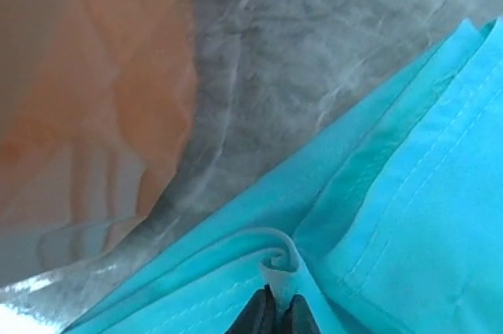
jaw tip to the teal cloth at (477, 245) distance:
83 millimetres
